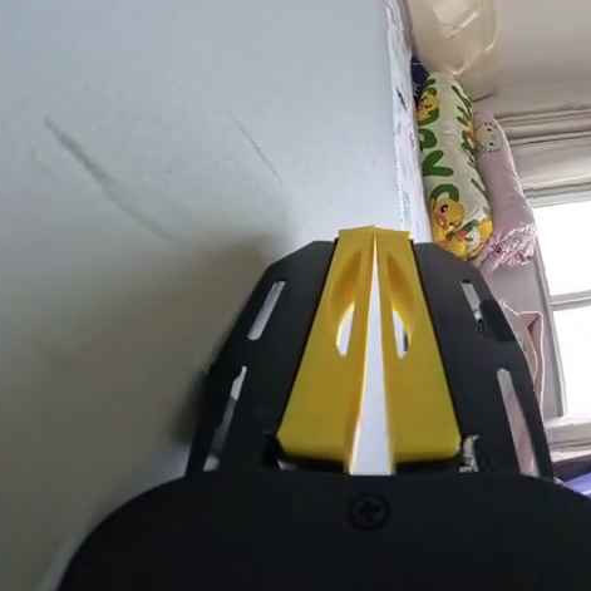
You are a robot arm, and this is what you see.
What's the length of the vector from point 456,159 to point 412,14?
a: 2.04 metres b: 1.22 metres
b
How far away from the viewer does point 438,193 sit?
a: 1.44 metres b: 2.53 metres
a
If I'm looking through this camera, how far away is point 528,4?
a: 1.50 metres b: 0.76 metres
a
Please determine whether point 456,159 is closer to the camera than point 412,14.
a: Yes b: No
a
